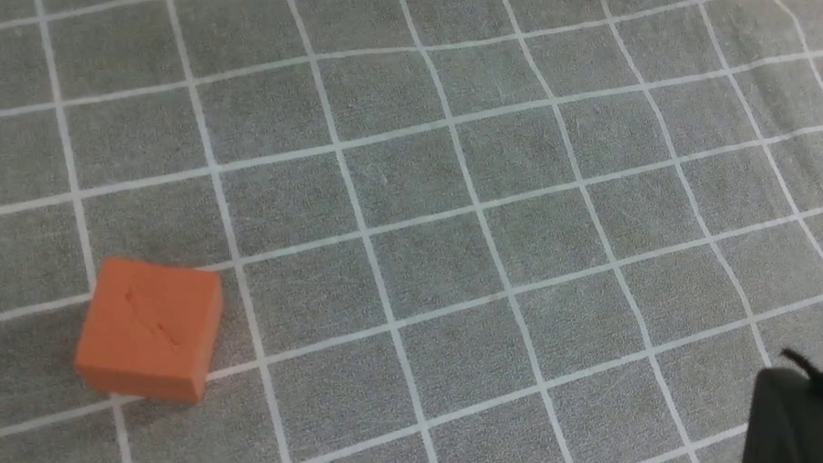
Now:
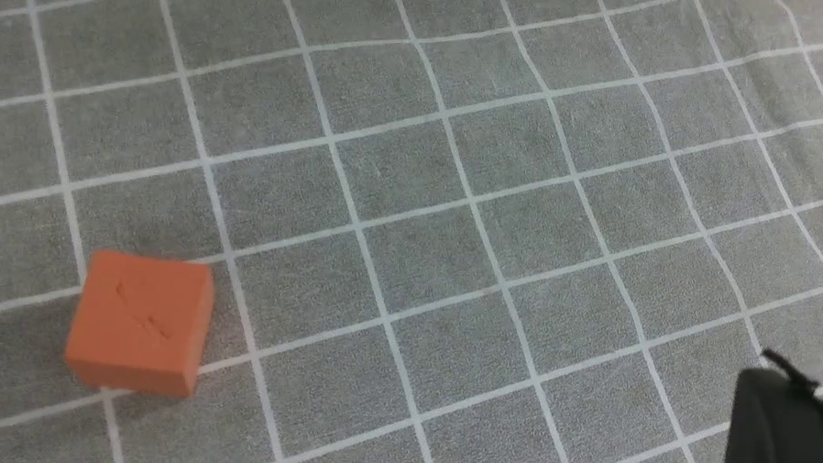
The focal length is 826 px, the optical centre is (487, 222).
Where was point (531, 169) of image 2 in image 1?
[537, 175]
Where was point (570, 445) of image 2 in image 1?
[577, 451]
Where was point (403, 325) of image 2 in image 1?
[410, 332]
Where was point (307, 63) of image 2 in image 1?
[314, 71]
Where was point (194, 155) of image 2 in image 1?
[203, 163]
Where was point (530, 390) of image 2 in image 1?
[536, 396]
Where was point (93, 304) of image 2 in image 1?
[102, 311]
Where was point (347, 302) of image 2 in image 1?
[354, 308]
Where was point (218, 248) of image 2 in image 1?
[226, 256]
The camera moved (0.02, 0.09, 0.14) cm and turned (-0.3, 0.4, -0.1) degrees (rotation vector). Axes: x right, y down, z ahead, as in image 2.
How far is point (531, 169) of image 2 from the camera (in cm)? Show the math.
In image 1: (537, 175)
Lens distortion: small
With the camera's turn undone = (537, 175) rotated by (0.3, -0.4, 0.1) degrees = (531, 171)
Disparity in y = 171 - 169 = 2 px, too small to triangulate
Depth ~ 35.6 cm
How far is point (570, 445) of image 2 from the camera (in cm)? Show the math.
In image 1: (577, 451)
Lens distortion: small
With the camera's turn undone = (577, 451) rotated by (0.3, -0.4, 0.1) degrees = (571, 446)
Disparity in x = 571 - 570 = 1 px, too small to triangulate
Depth ~ 30.9 cm
